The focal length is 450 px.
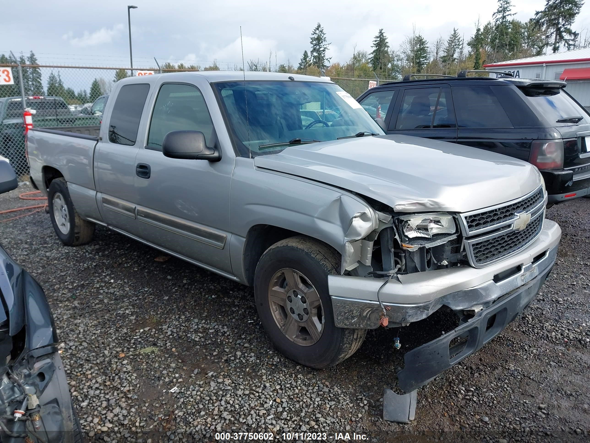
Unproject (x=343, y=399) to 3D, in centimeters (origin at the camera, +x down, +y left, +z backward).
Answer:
(107, -30, -273)

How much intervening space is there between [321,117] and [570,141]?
10.1 feet

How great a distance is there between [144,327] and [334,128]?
224cm

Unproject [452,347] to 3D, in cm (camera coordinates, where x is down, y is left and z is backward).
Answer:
(71, -88, -254)

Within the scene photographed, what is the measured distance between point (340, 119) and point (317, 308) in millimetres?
1835

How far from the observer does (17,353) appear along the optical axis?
175cm

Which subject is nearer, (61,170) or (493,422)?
(493,422)

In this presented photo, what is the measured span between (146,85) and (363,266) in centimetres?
283

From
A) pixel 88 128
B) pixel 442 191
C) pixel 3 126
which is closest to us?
pixel 442 191

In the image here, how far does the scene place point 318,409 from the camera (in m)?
2.65

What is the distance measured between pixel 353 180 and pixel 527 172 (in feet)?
4.48

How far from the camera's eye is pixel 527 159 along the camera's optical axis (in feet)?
16.6

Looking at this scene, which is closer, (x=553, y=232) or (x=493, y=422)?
(x=493, y=422)

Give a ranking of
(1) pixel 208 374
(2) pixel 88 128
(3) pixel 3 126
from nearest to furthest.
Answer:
1. (1) pixel 208 374
2. (2) pixel 88 128
3. (3) pixel 3 126

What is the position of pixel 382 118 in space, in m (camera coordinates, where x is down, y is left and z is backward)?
(-1.54, -1.31, -6.77)

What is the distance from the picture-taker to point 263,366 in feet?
10.00

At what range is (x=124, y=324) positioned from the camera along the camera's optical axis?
12.0 feet

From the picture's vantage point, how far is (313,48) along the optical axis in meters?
30.5

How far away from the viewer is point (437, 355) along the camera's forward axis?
2.37 m

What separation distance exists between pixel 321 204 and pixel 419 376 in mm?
1068

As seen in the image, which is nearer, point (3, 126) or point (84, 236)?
point (84, 236)

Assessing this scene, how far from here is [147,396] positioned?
2.79 m

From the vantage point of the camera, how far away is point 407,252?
8.10 feet
